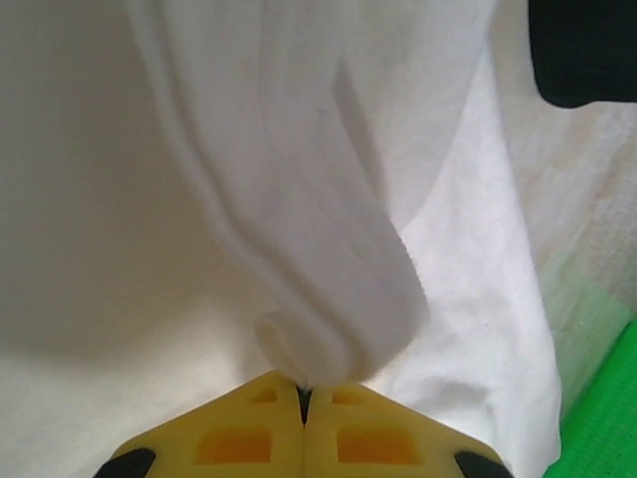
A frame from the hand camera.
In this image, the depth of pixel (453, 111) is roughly 14 centimeters.
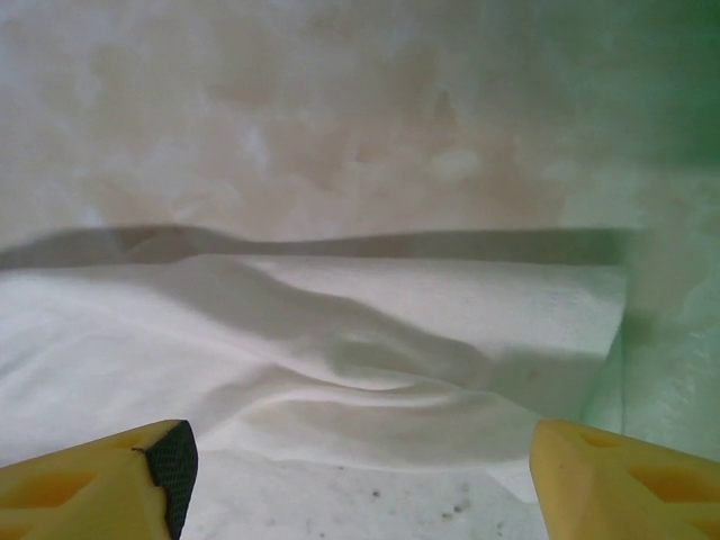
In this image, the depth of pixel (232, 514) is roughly 21 centimeters.
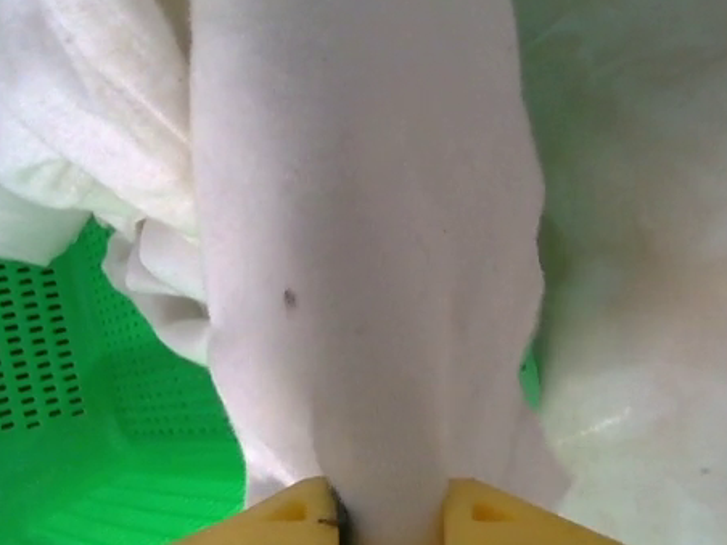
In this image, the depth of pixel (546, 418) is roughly 17 centimeters.
